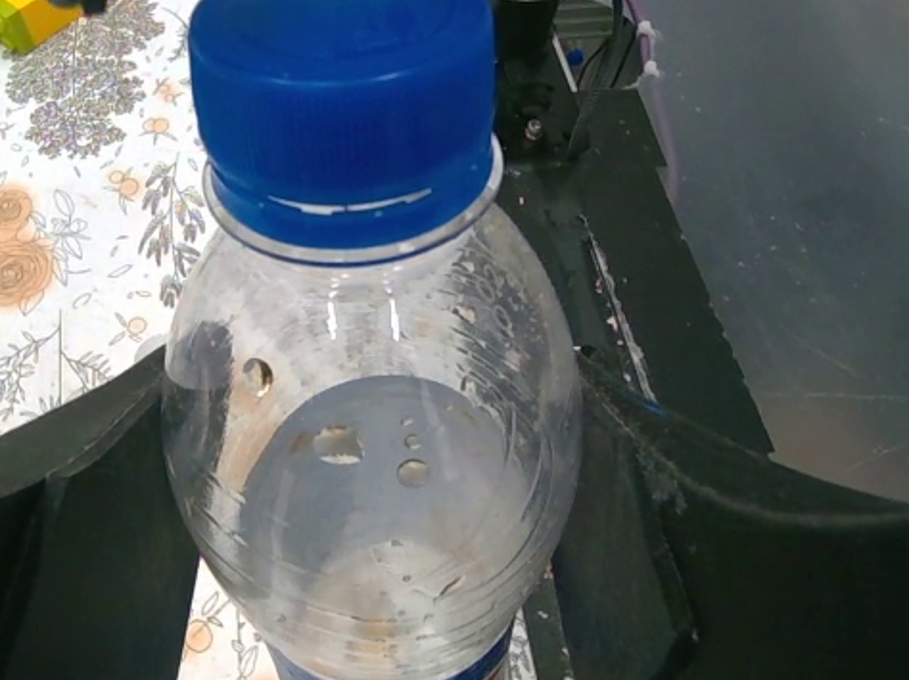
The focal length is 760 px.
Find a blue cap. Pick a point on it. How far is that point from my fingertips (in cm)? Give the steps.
Where the fingertips would meet: pixel (376, 345), depth ≈ 14.9 cm
Blue cap: pixel (342, 66), depth ≈ 6.4 cm
Ahead = object depth - fingertip depth = 6.4 - 14.9 = -8.5 cm
Right of the fingertips ≈ -0.2 cm
Down from the fingertips ≈ -3.4 cm
Total distance = √(ahead² + right² + down²) = √((-8.5)² + (-0.2)² + (-3.4)²) = 9.2 cm
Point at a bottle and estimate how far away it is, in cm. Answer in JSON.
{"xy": [374, 418], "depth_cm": 8.6}
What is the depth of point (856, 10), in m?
0.55
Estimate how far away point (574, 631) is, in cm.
11.2
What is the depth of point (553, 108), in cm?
47.4
